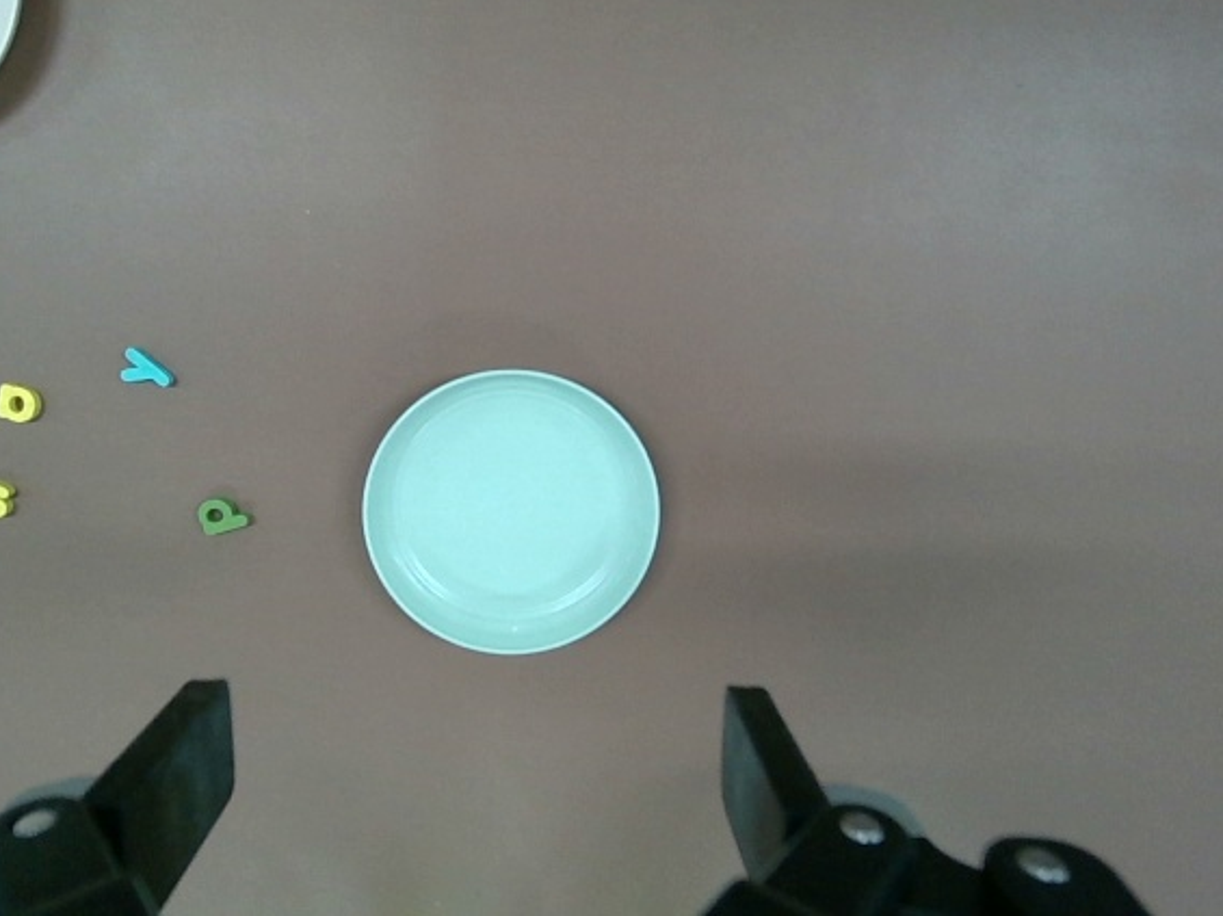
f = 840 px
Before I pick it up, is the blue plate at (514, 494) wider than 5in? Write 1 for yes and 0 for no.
1
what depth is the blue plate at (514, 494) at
58.0cm
